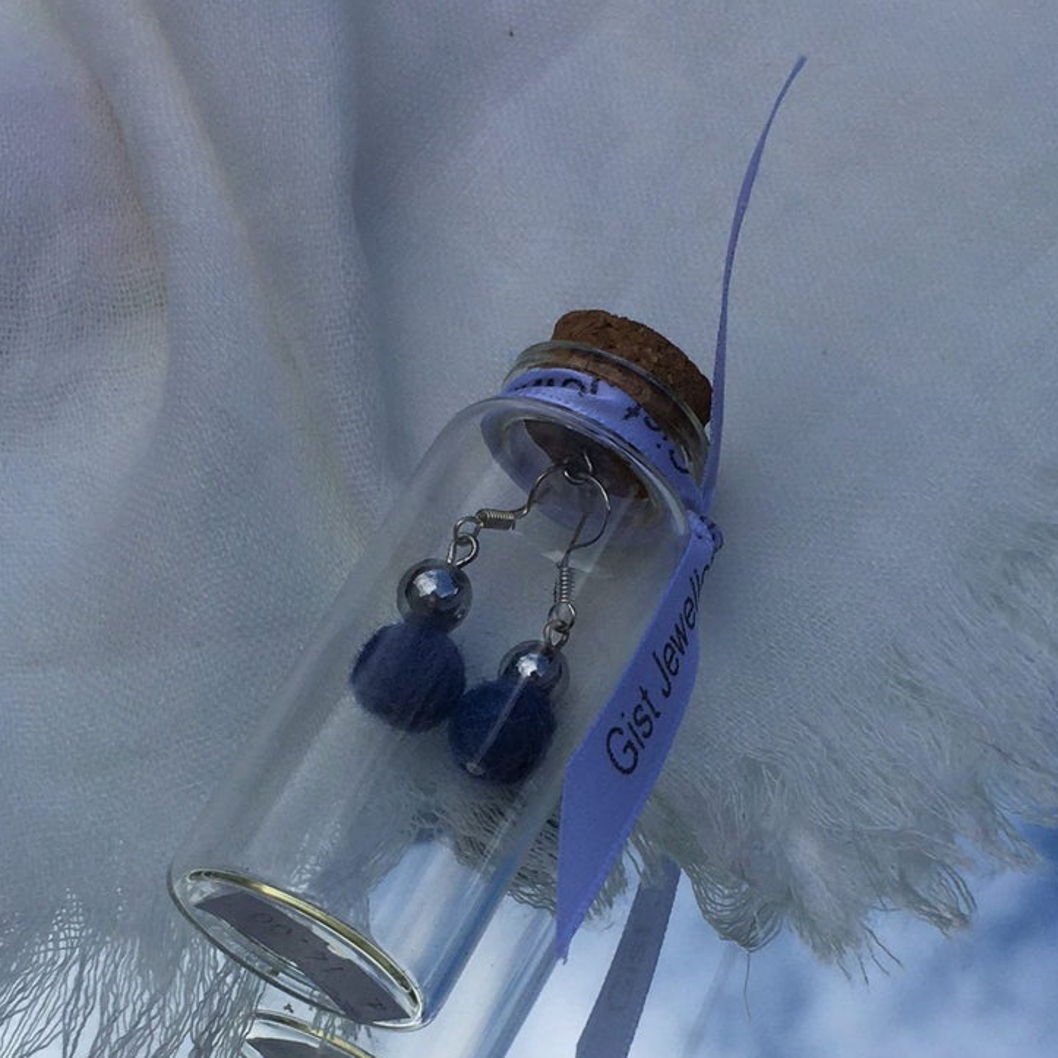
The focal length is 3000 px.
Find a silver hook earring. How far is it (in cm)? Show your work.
Position in the image: (529, 668)
Opposite edges: (486, 779), (596, 477)
Apparent size = √((596 - 486)² + (779 - 477)²) = 321 px
Actual size ≈ 3.4 cm
Distance = focal length × actual size / apparent size = 3000 × 3.4 / 321 = 31.8 cm
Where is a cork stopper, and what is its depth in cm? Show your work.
Position in the image: (637, 366)
Opposite edges: (558, 316), (708, 413)
Apparent size = √((708 - 558)² + (413 - 316)²) = 179 px
Actual size ≈ 1.8 cm
Distance = focal length × actual size / apparent size = 3000 × 1.8 / 179 = 30.2 cm
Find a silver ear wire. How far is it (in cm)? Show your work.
Position in the image: (568, 552)
Opposite edges: (552, 653), (590, 471)
Apparent size = √((590 - 552)² + (653 - 471)²) = 186 px
Actual size ≈ 2.0 cm
Distance = focal length × actual size / apparent size = 3000 × 2.0 / 186 = 32.3 cm
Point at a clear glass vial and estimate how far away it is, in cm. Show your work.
Position in the image: (448, 691)
Opposite edges: (277, 984), (657, 337)
Apparent size = √((657 - 277)² + (984 - 337)²) = 750 px
Actual size ≈ 7.9 cm
Distance = focal length × actual size / apparent size = 3000 × 7.9 / 750 = 31.6 cm
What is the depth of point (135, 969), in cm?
31.9
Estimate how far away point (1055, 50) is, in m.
0.359
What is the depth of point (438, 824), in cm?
31.6
